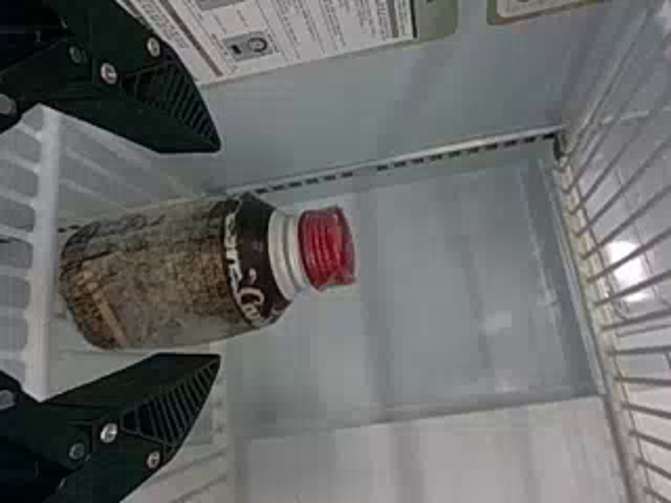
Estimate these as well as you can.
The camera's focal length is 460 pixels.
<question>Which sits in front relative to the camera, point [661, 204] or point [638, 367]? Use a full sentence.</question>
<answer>In the comparison between point [661, 204] and point [638, 367], the closer to the camera is point [661, 204].</answer>
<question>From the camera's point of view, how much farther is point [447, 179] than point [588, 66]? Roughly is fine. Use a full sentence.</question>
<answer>The front-to-back separation from point [588, 66] back to point [447, 179] is 113 mm.</answer>
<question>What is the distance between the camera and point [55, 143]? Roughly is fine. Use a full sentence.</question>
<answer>From where the picture was taken, point [55, 143] is about 227 mm away.</answer>
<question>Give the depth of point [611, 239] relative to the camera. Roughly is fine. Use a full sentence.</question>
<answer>The camera depth at point [611, 239] is 257 mm.</answer>
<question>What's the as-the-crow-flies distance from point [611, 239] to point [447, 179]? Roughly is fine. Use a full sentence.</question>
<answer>Point [447, 179] lies at a distance from point [611, 239] of about 139 mm.</answer>
